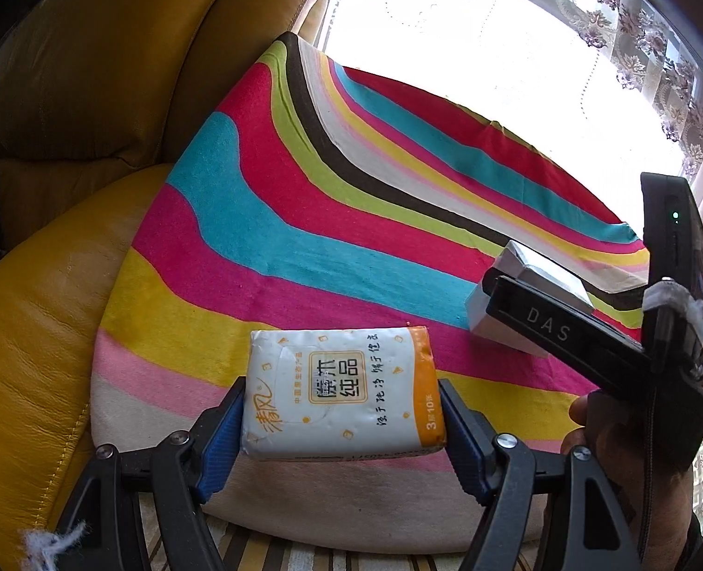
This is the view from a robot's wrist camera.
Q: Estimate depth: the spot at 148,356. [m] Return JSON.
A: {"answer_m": 0.122}
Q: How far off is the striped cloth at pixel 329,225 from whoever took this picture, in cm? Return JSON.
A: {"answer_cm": 25.5}
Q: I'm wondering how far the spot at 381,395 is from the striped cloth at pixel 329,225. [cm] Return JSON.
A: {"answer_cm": 18.9}
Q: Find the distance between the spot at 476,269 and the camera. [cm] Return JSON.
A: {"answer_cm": 27.6}
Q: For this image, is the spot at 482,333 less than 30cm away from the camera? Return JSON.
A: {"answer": true}
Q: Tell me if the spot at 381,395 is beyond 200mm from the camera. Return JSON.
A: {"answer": false}
